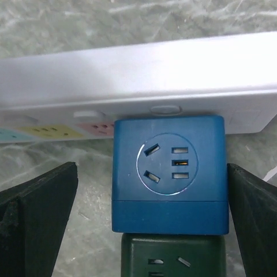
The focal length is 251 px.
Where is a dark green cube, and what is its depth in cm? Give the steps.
Pixel: (170, 256)
Edge pixels: (121, 255), (224, 255)
Apparent size = 224 − 121 = 103 px
Physical size ≈ 5.2 cm
Distance from the camera = focal length × physical size ÷ apparent size = 251 × 5.2 ÷ 103 = 12.7 cm
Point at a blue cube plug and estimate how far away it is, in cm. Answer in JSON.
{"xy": [170, 173], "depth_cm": 12.2}
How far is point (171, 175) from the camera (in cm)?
12.2
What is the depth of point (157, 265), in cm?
12.3
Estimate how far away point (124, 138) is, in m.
0.13
